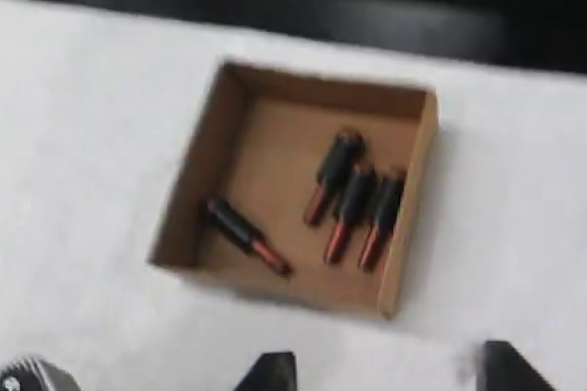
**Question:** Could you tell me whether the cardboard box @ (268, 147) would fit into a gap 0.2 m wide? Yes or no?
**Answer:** Yes

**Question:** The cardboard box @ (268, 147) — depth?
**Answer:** 434 mm

